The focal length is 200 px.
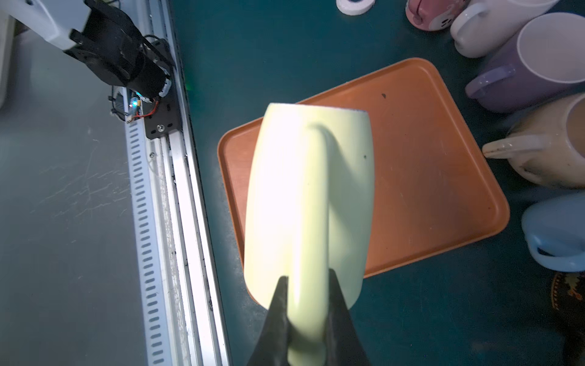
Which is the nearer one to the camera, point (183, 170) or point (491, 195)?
point (491, 195)

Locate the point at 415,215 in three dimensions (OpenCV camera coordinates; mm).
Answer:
(179, 62, 301)

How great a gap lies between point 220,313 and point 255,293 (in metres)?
0.272

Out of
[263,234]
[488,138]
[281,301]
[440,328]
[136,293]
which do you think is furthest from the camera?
[136,293]

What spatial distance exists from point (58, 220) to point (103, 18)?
1.183 feet

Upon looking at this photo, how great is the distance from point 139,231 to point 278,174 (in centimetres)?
39.1

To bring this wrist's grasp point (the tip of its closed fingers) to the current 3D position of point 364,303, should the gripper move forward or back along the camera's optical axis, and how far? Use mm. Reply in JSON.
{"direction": "forward", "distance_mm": 196}

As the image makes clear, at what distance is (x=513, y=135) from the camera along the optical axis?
26.9 centimetres

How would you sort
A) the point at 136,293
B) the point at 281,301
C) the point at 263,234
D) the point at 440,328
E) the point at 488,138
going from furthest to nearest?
the point at 136,293 > the point at 488,138 > the point at 440,328 > the point at 263,234 > the point at 281,301

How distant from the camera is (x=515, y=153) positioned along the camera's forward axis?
0.834ft

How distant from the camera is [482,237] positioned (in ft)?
0.915

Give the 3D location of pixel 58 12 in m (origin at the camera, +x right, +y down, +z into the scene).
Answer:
(-0.271, -0.168, 0.235)

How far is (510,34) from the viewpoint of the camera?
0.268 metres

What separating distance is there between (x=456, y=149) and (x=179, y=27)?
0.568 meters

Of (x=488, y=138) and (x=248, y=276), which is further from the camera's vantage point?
(x=488, y=138)

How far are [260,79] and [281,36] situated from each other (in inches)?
3.53

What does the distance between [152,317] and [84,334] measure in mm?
126

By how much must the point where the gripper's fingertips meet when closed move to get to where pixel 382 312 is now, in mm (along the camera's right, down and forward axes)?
(124, 134, 191)

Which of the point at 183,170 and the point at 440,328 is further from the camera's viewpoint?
the point at 183,170

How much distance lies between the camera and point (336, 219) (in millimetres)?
100

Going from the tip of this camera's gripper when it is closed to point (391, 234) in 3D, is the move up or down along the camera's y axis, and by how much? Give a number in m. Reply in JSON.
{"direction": "down", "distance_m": 0.036}

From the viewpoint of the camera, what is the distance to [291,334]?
0.062 meters

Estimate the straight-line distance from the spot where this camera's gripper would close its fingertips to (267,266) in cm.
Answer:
1.6

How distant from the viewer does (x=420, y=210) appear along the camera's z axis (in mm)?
302

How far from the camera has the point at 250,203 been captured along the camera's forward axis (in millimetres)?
112

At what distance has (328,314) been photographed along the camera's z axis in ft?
0.232

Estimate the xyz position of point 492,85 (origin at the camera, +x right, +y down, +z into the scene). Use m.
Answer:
(0.269, -0.106, 0.276)
